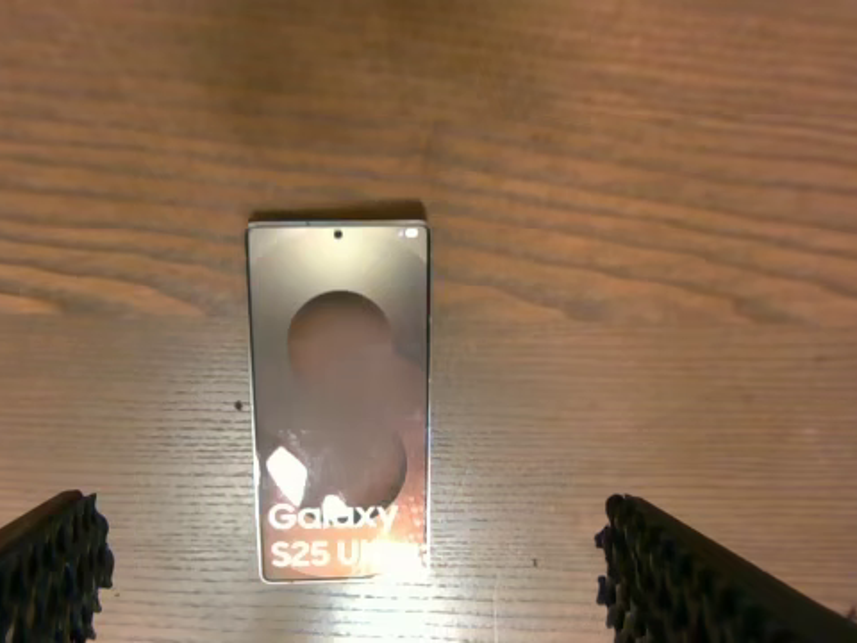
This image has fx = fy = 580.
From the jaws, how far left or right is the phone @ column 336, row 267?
1.2cm to the left
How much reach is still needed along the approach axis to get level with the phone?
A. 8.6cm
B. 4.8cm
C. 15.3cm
C.
